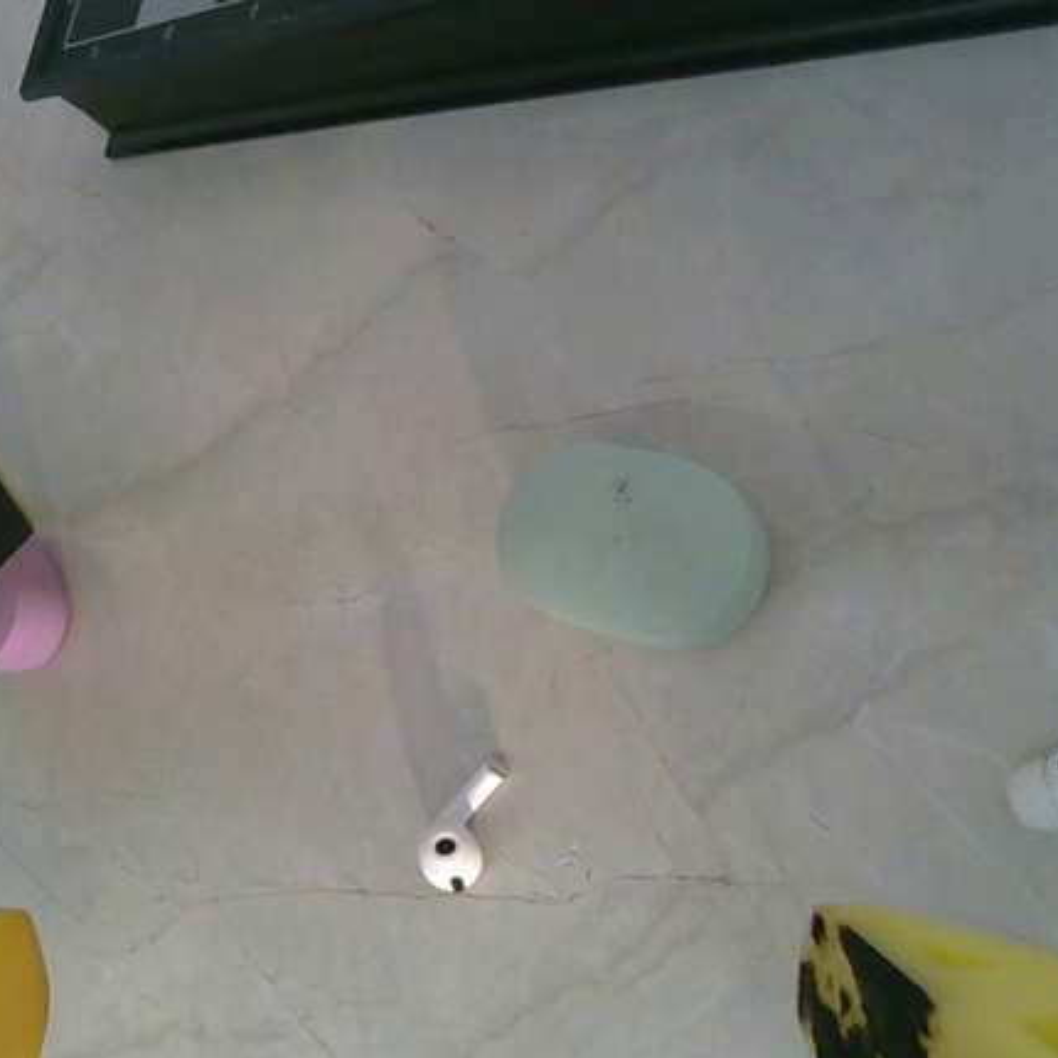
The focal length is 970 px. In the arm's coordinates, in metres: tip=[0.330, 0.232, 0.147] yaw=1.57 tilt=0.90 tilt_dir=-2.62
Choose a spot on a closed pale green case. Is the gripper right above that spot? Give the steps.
Closed pale green case: pixel (633, 547)
Going straight down, the gripper lands at: (760, 911)
Error right in the picture ≈ -0.011 m
Error up in the picture ≈ 0.074 m
Picture right, in the arm's axes = (cos(yaw), sin(yaw)) = (cos(1.57), sin(1.57)) = (0.001, 1.000)
Picture up, in the arm's axes = (-sin(yaw), cos(yaw)) = (-1.000, 0.001)
Move = error right × picture right + error up × picture up = -0.011 × (0.001, 1.000) + 0.074 × (-1.000, 0.001) = (-0.074, -0.011) m
New position = tip + move = (0.330, 0.232) + (-0.074, -0.011) = (0.256, 0.221) m
Length of the move = √((-0.074)² + (-0.011)²) = 0.075 m
Lined up (within 0.02 m)? 0.075 ≥ 0.02, so no
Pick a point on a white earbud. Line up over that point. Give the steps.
White earbud: pixel (458, 840)
Going straight down, the gripper lands at: (760, 911)
Error right in the picture ≈ -0.062 m
Error up in the picture ≈ 0.016 m
Picture right, in the arm's axes = (cos(yaw), sin(yaw)) = (cos(1.57), sin(1.57)) = (0.001, 1.000)
Picture up, in the arm's axes = (-sin(yaw), cos(yaw)) = (-1.000, 0.001)
Move = error right × picture right + error up × picture up = -0.062 × (0.001, 1.000) + 0.016 × (-1.000, 0.001) = (-0.016, -0.062) m
New position = tip + move = (0.330, 0.232) + (-0.016, -0.062) = (0.314, 0.170) m
Length of the move = √((-0.016)² + (-0.062)²) = 0.064 m
Lined up before the move (within 0.02 m)? 0.064 ≥ 0.02, so no
